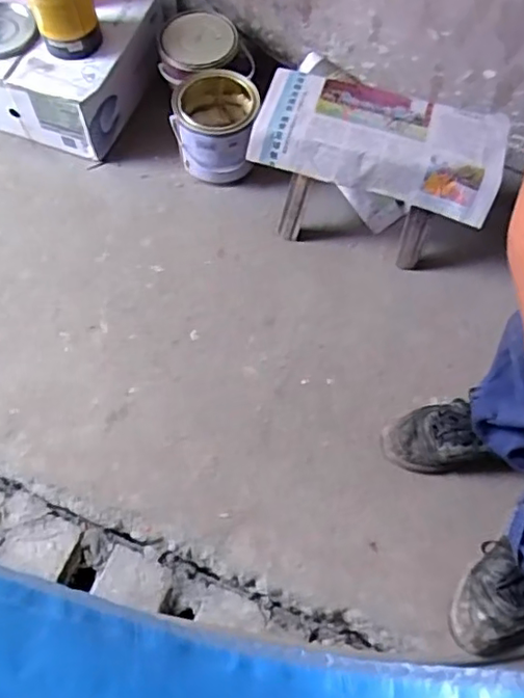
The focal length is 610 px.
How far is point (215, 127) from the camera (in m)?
1.073
